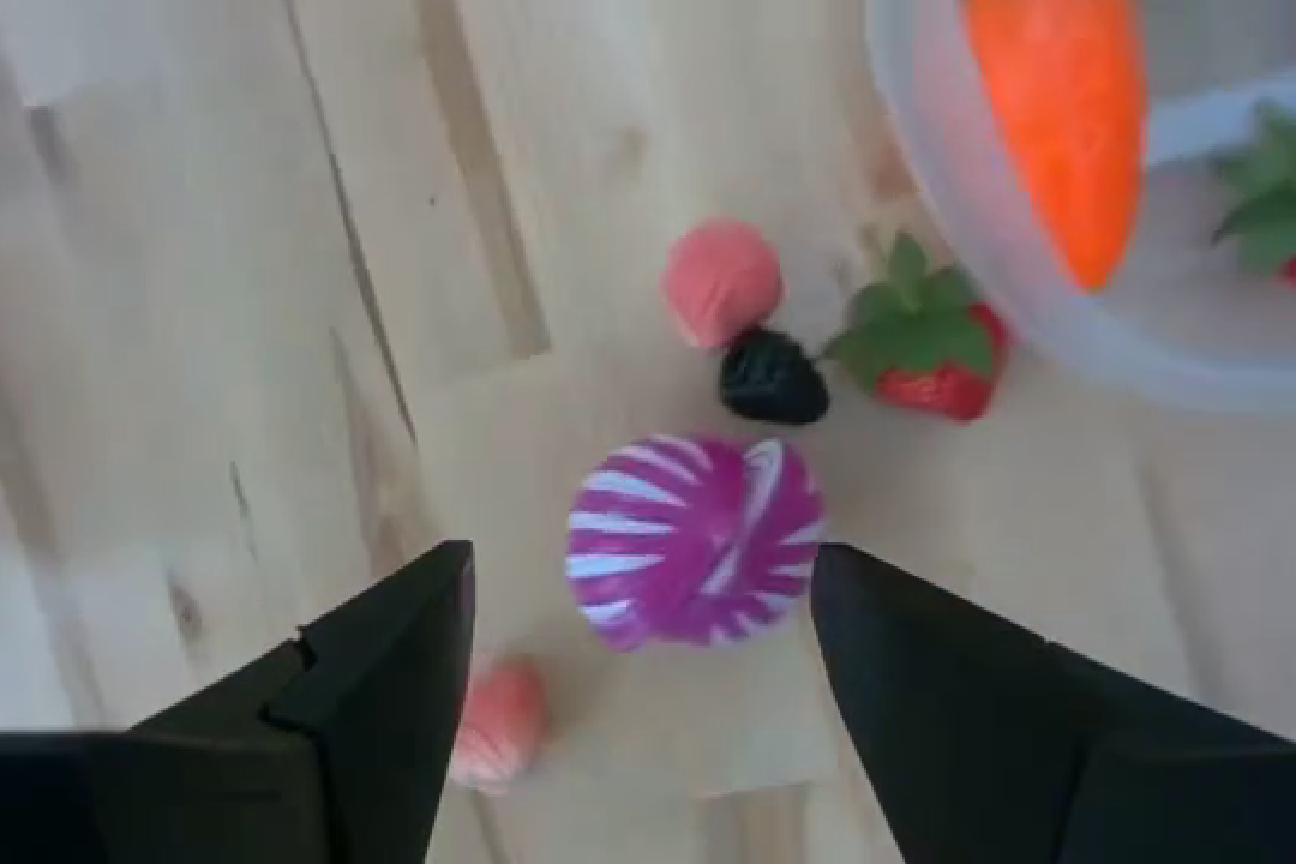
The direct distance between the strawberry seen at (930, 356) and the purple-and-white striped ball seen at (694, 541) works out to 6.6 cm.
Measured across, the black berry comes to 2.5 cm.
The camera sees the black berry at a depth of 18.2 cm.
